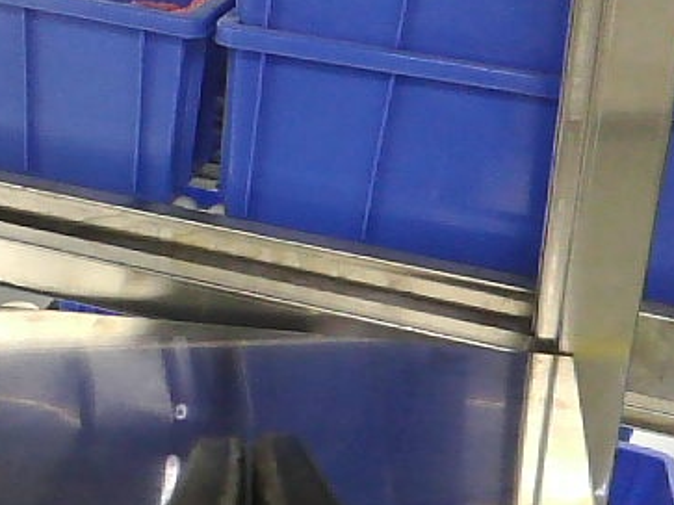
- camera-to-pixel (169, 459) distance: 54.9 cm.
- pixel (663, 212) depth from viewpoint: 71.2 cm.
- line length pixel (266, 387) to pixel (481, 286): 19.3 cm.
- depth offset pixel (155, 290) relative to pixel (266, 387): 9.4 cm.
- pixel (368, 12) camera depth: 68.8 cm.
